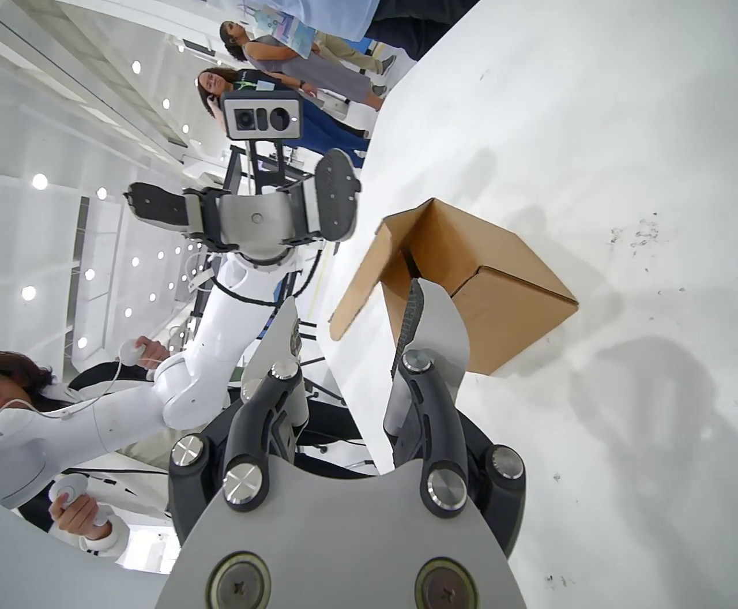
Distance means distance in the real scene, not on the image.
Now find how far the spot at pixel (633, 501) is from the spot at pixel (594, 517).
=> Estimated: 2.3 cm.
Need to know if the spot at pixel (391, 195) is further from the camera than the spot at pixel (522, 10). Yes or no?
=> Yes.
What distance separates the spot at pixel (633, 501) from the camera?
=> Maybe 11.0 cm.
